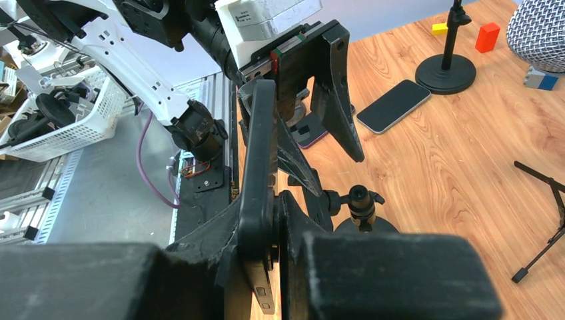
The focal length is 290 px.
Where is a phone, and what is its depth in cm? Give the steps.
Position in the image: (408, 95)
Edges: (366, 126), (420, 86)
Span in pixels = √((420 − 366)² + (126 − 86)²) = 67 px
Actual span ≈ 14.6 cm
Distance = focal length × actual span ÷ span in pixels = 290 × 14.6 ÷ 67 = 63.2 cm
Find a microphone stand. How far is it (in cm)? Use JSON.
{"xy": [446, 73], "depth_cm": 58.5}
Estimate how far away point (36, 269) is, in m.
0.03
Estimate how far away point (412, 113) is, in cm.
57.2
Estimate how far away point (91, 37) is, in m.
0.43
